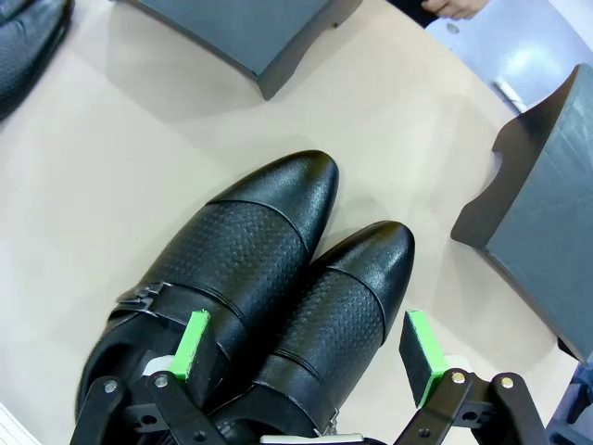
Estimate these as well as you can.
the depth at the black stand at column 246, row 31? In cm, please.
About 21.6 cm.
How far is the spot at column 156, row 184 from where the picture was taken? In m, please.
About 0.257 m.
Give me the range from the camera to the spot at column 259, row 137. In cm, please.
About 27.6 cm.
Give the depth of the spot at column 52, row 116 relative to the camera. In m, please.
About 0.248 m.
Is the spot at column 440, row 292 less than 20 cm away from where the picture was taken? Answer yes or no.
No.
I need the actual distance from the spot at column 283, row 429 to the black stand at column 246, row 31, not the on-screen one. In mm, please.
About 257 mm.
